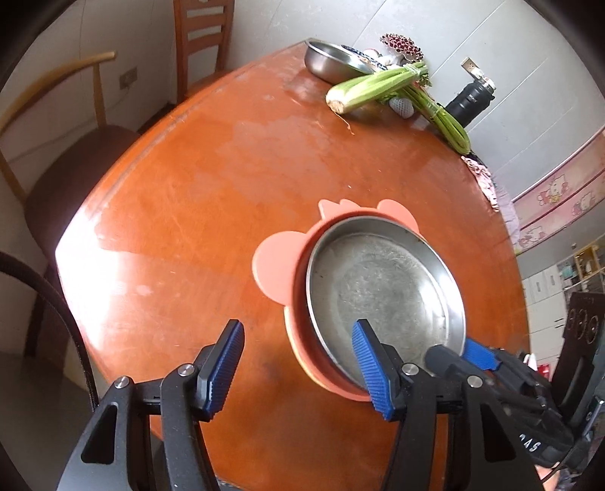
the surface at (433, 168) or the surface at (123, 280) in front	surface at (123, 280)
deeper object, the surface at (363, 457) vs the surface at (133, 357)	surface at (363, 457)
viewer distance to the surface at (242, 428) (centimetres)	11.4
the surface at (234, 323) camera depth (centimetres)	11.1
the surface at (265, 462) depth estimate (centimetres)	10.8
